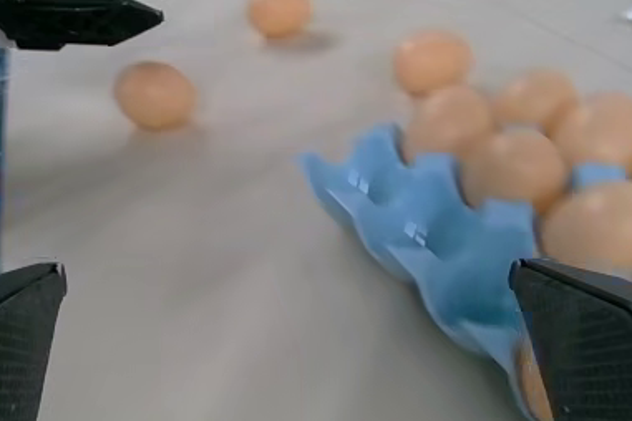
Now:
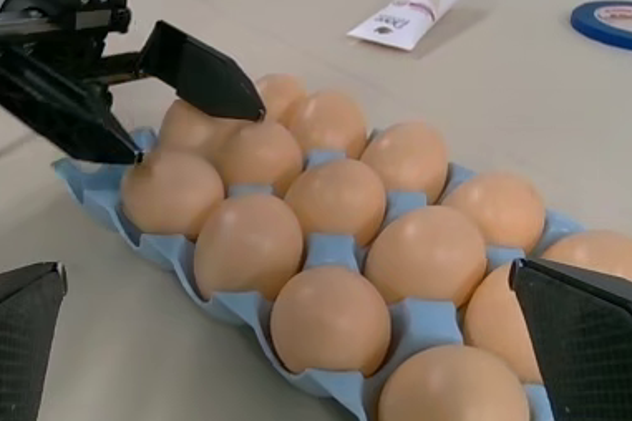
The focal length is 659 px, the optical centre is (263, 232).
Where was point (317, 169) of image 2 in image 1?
[586, 190]
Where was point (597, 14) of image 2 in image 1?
out of view
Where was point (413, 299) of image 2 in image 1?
out of view
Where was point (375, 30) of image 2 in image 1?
out of view
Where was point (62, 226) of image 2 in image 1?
[296, 220]
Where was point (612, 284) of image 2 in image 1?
on the gripper
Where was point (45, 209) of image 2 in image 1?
[281, 201]
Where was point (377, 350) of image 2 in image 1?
out of view
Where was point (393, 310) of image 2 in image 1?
out of view
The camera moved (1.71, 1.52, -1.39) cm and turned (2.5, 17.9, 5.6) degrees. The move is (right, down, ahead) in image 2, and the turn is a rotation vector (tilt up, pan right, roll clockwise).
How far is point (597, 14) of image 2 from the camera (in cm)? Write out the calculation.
In image 1: out of view, so can't triangulate
Depth ≈ 61.9 cm
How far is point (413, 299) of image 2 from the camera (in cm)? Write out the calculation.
In image 1: out of view, so can't triangulate
Depth ≈ 24.9 cm
